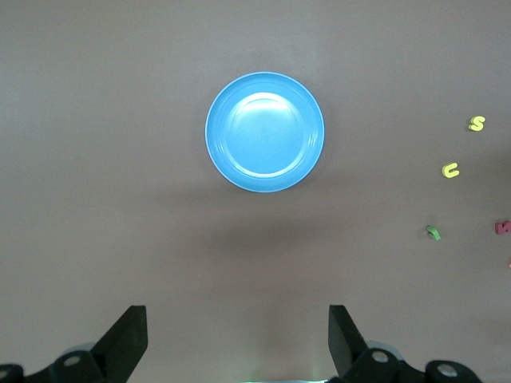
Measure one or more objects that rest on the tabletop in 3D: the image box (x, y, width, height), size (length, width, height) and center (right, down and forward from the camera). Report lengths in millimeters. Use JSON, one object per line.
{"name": "blue plate", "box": [205, 72, 119, 120], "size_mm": [193, 192, 19], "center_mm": [15, -98, 528]}

